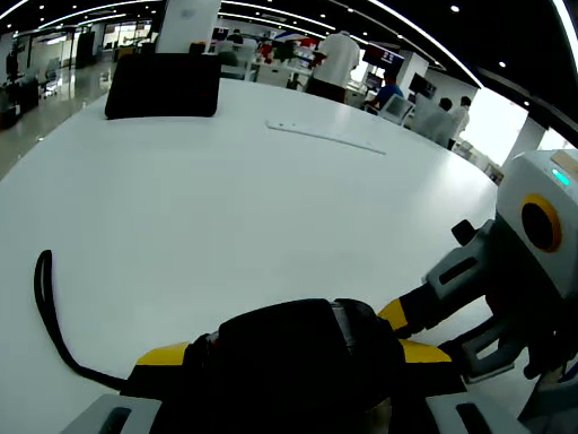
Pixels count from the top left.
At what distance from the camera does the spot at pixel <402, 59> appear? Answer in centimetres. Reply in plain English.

From the lens, the spot at pixel <402, 59> is about 281.9 cm away.

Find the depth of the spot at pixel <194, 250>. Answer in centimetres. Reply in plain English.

Along the camera's viewing axis, the spot at pixel <194, 250> is 17.8 cm out.

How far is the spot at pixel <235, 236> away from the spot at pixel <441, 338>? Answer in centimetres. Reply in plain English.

Taking depth into account, the spot at pixel <235, 236> and the spot at pixel <441, 338> are 20.9 cm apart.

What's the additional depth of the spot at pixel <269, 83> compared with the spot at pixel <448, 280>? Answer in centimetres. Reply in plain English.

The depth of the spot at pixel <269, 83> minus the depth of the spot at pixel <448, 280> comes out to 274.4 cm.

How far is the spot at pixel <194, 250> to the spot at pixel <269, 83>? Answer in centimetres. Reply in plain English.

As the crow flies, the spot at pixel <194, 250> to the spot at pixel <269, 83> is 325.7 cm.

